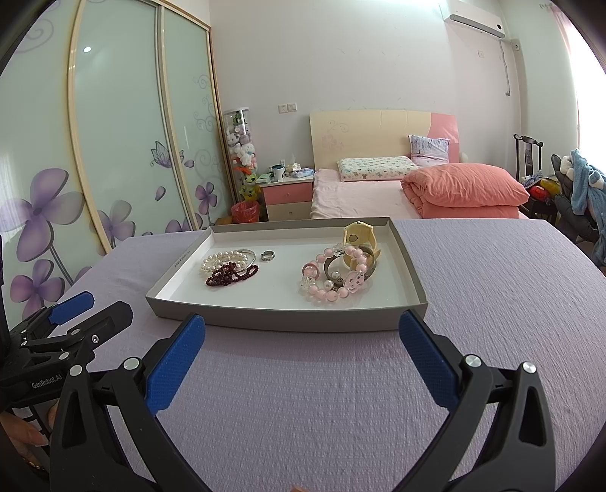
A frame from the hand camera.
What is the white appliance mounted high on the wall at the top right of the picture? An air conditioner
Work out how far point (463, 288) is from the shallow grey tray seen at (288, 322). 22.0 centimeters.
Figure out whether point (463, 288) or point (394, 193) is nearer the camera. Point (463, 288).
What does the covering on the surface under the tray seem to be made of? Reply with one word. Fabric
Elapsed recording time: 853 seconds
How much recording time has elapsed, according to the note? 853 seconds
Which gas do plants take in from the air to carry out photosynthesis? Carbon dioxide
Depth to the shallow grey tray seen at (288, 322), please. 21.8 centimeters.
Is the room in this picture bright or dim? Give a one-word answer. Bright
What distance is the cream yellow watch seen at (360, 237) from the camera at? 34.9 centimeters.
